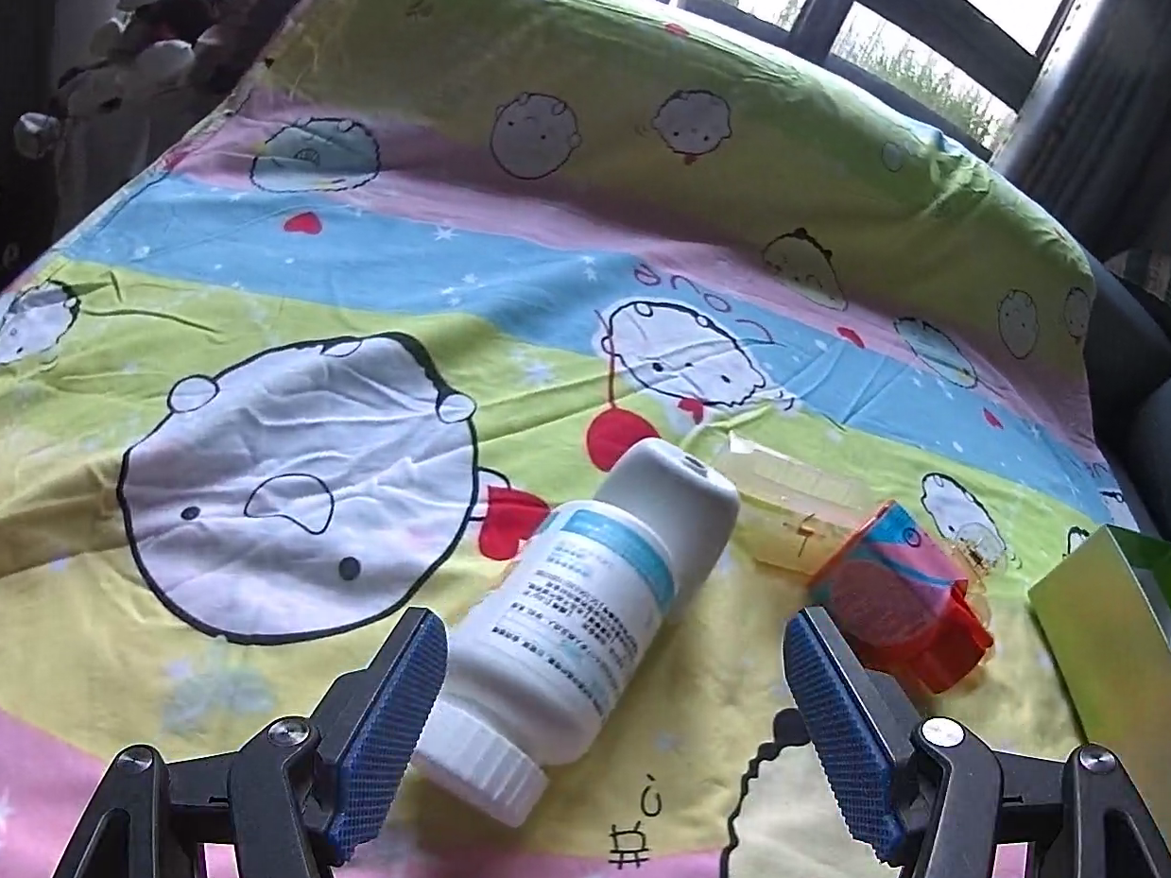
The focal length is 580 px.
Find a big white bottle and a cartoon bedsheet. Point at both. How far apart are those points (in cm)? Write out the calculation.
Big white bottle: pixel (552, 645), depth ≈ 14.5 cm
Cartoon bedsheet: pixel (493, 228), depth ≈ 38.0 cm
Gap across the image ≈ 22.4 cm
Depth gap = 38.0 - 14.5 = 23.5 cm
Total distance = √(gap across the image² + depth gap²) = √(22.4² + 23.5²) = 32.5 cm
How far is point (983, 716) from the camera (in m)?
0.229
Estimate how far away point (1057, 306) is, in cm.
56.6
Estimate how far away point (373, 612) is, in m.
0.182
